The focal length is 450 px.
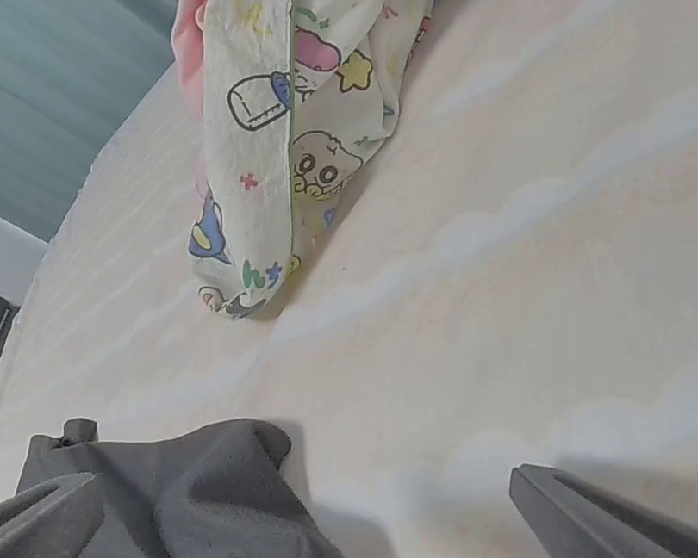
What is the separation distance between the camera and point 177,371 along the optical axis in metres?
0.26

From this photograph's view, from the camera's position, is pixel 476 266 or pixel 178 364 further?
pixel 178 364

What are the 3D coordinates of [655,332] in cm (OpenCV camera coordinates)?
(7.7, 1.4, 10.1)

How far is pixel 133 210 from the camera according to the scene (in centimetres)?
55.7

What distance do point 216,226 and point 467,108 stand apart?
133 millimetres

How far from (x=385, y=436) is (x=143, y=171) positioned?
24.92 inches

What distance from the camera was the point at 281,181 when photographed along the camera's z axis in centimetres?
18.9

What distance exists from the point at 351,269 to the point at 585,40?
135 millimetres

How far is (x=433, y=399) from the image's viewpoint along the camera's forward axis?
13.7 cm

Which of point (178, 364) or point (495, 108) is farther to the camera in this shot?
point (178, 364)

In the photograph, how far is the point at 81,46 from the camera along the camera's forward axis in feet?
4.74

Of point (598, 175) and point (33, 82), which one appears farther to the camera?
point (33, 82)

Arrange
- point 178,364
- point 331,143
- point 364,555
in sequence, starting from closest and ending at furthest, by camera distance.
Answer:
1. point 364,555
2. point 331,143
3. point 178,364

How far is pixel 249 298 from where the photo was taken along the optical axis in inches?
7.47

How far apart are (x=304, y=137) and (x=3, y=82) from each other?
2.14 metres

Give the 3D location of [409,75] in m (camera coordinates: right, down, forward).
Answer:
(0.035, -0.111, 0.233)

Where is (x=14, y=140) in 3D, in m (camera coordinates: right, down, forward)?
(-1.646, -0.680, 1.780)

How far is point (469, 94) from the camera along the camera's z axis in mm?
191

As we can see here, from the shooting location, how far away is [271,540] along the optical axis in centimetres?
12.1

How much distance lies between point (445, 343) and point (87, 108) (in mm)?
2090

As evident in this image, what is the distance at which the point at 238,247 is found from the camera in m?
0.18

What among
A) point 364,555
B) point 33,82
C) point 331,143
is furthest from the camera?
point 33,82

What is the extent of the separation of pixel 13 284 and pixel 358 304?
2828 millimetres
